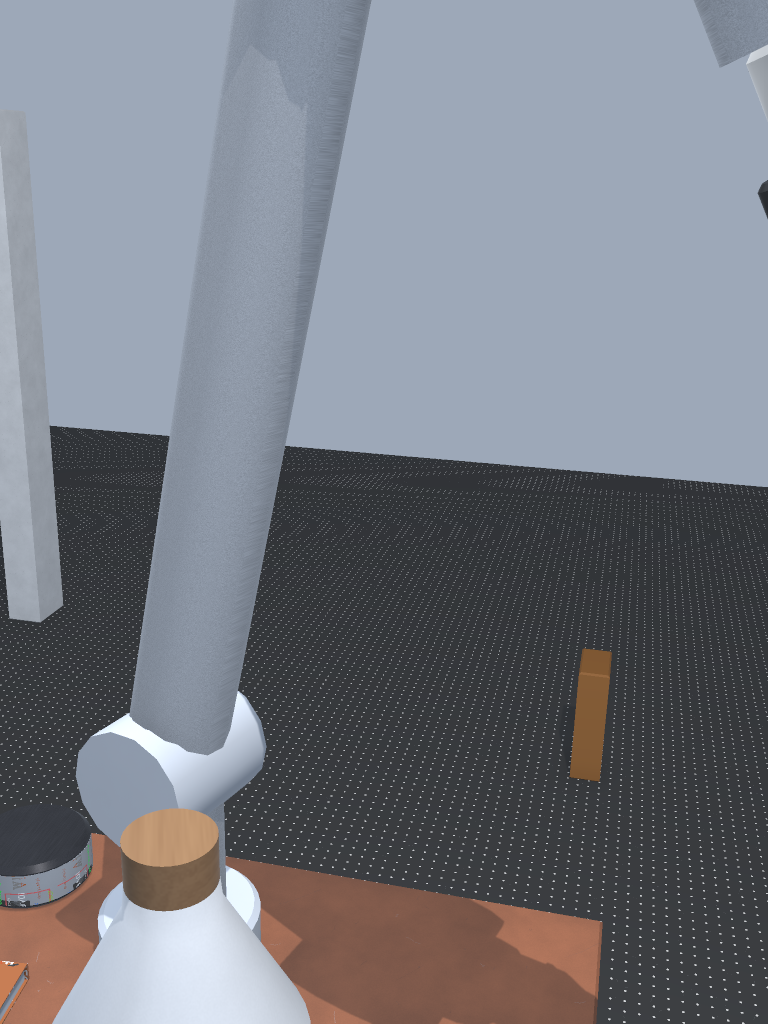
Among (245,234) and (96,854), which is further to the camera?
(96,854)

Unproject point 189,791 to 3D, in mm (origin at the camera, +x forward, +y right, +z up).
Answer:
(632, -115, -165)

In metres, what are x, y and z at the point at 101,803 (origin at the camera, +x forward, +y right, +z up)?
(0.656, -0.174, -0.179)

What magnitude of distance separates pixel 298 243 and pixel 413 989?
1.567 ft

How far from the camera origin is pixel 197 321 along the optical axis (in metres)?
0.541

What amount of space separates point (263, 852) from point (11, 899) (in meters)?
1.501

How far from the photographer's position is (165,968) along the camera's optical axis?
0.323 meters

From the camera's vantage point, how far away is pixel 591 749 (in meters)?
2.445

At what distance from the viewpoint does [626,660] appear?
3078mm

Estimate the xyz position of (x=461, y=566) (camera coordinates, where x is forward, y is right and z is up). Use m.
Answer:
(3.759, 0.273, -0.192)

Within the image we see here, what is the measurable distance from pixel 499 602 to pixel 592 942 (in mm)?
2730

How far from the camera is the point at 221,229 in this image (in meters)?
0.516

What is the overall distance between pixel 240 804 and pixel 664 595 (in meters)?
1.770

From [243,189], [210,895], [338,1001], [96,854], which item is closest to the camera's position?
[210,895]

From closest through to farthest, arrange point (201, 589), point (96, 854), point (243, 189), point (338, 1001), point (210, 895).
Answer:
point (210, 895) < point (243, 189) < point (201, 589) < point (338, 1001) < point (96, 854)

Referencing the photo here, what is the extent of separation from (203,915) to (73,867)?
488 mm

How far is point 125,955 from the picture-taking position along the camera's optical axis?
0.326 m

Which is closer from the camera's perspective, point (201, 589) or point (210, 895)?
point (210, 895)

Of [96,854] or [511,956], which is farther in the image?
[96,854]

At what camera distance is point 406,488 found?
15.195ft

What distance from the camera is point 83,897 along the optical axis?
771 mm

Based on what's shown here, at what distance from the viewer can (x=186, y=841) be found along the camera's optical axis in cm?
32.9

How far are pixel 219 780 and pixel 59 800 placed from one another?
186.1 centimetres
